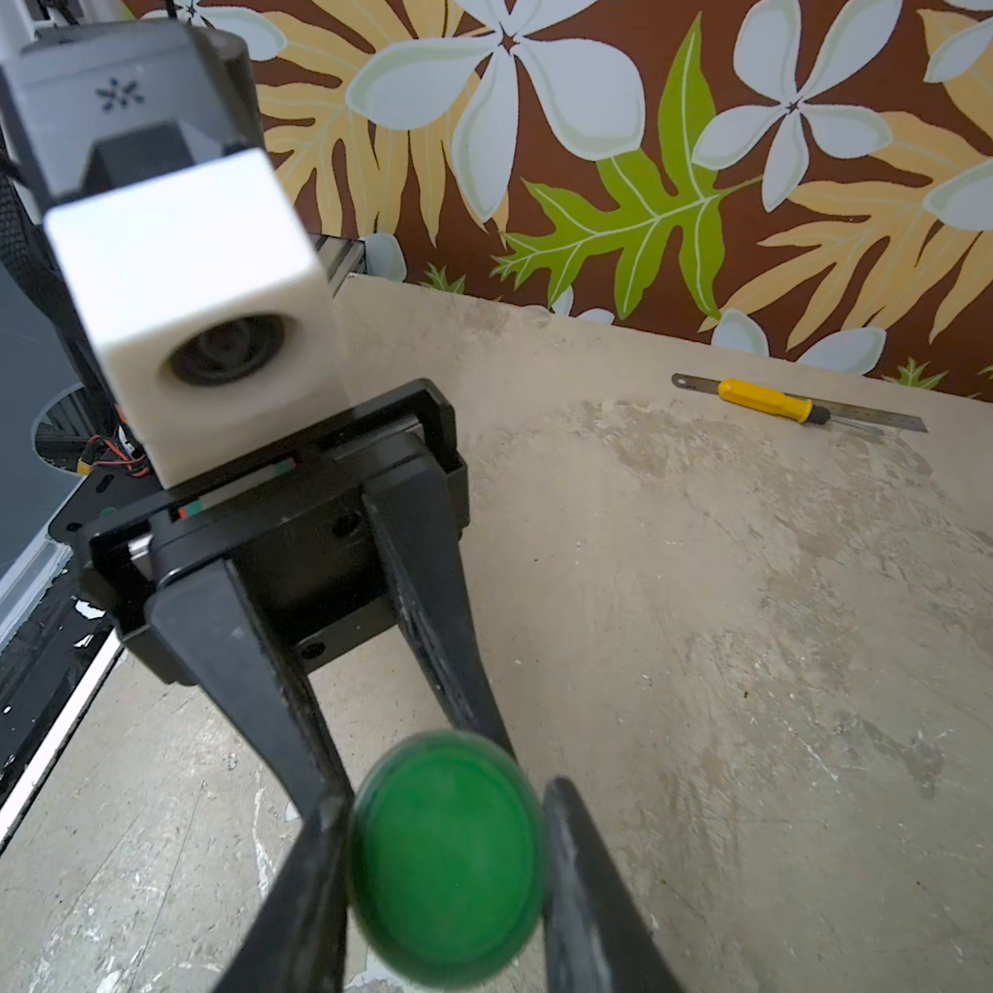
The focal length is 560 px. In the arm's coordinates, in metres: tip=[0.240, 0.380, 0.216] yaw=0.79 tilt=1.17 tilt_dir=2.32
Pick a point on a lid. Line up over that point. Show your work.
Lid: pixel (449, 857)
Spot straight below the gripper: (440, 815)
Offset right in the image ≈ 0.001 m
Offset up in the image ≈ -0.007 m
Image right, in the arm's axes = (cos(yaw), sin(yaw)) = (cos(0.79), sin(0.79)) = (0.704, 0.710)
Image up, in the arm's axes = (-sin(yaw), cos(yaw)) = (-0.710, 0.704)
Move = offset right * image right + offset up * image up = 0.001 * (0.704, 0.710) + (-0.007) * (-0.710, 0.704) = (0.006, -0.004) m
Goal = tip + move = (0.240, 0.380) + (0.006, -0.004) = (0.246, 0.376) m
Distance to move = sqrt(0.006^2 + (-0.004)^2) = 0.007 m
Already lined up (within 0.02 m)? 0.007 < 0.02, so yes
